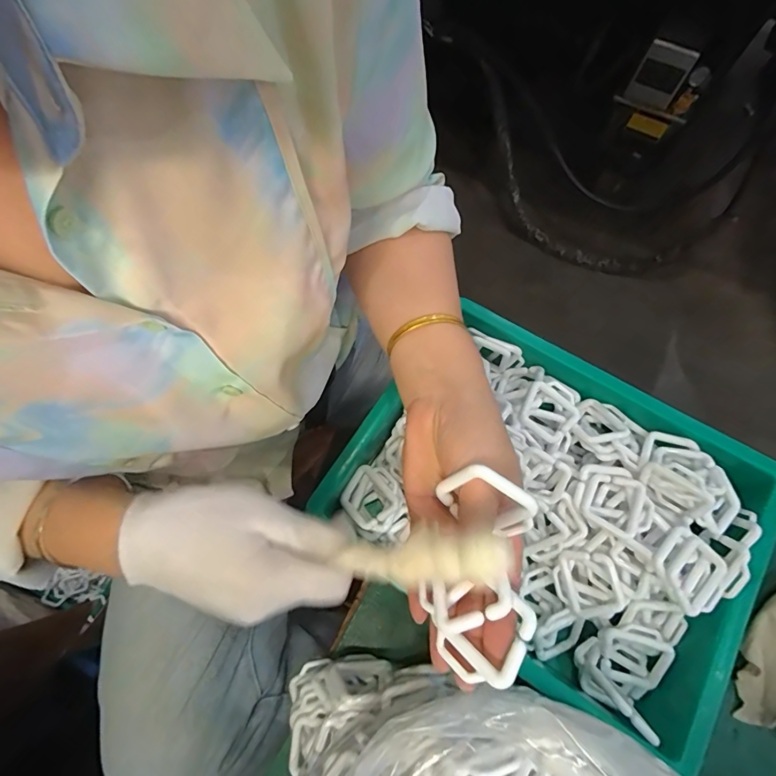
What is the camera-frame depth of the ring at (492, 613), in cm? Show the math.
Edge pixels: (503, 580), (503, 689)
True size parallel to the image plane ≈ 6.0 cm
Apparent size = 689 - 580 = 109 px
Focal length ≈ 420 px
Depth = focal length × true size / apparent size = 420 × 6.0 / 109 = 23.1 cm
